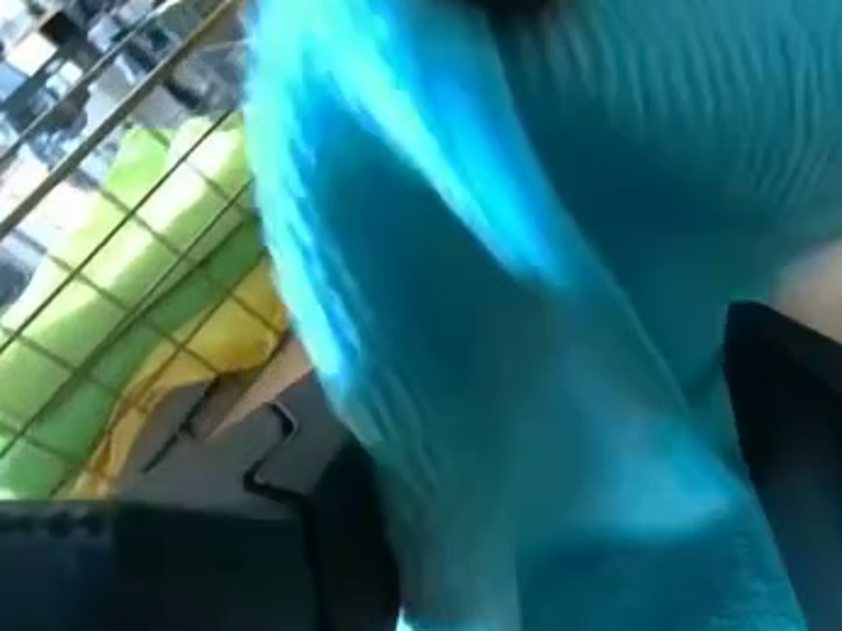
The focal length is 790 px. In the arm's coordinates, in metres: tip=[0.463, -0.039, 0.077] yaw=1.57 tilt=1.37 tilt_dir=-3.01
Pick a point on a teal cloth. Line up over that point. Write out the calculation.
Teal cloth: pixel (541, 344)
Going straight down, the gripper lands at: (831, 617)
Offset right in the image ≈ 0.007 m, ignoring height (the point only appears left of the landing spot because of the viewpoint)
Offset up in the image ≈ -0.025 m, ignoring height (the point only appears above the landing spot because of the viewpoint)
Image right, in the arm's axes = (cos(yaw), sin(yaw)) = (cos(1.57), sin(1.57)) = (0.001, 1.000)
Image up, in the arm's axes = (-sin(yaw), cos(yaw)) = (-1.000, 0.001)
Move = offset right × image right + offset up × image up = 0.007 × (0.001, 1.000) + (-0.025) × (-1.000, 0.001) = (0.025, 0.007) m
Target = tip + move = (0.463, -0.039) + (0.025, 0.007) = (0.488, -0.032) m
Length of the move = √(0.025² + 0.007²) = 0.026 m
Lined up before moving (within 0.02 m)? 0.026 ≥ 0.02, so no
